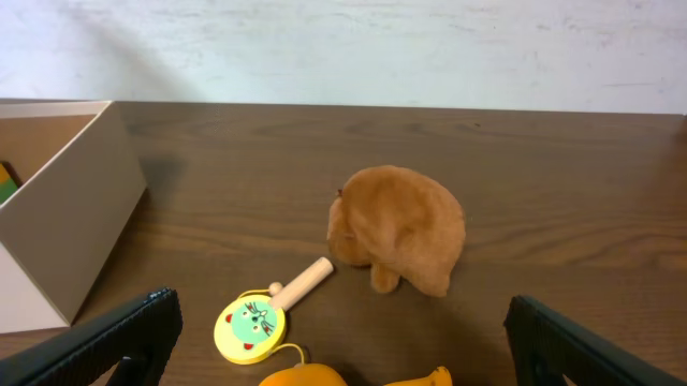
For the plush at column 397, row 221 to end up at the square white cardboard box at column 82, row 207, does it shift right or left?
Left.
Is the plush too wide for the jaws at an opening of 25 cm? (Y/N)
N.
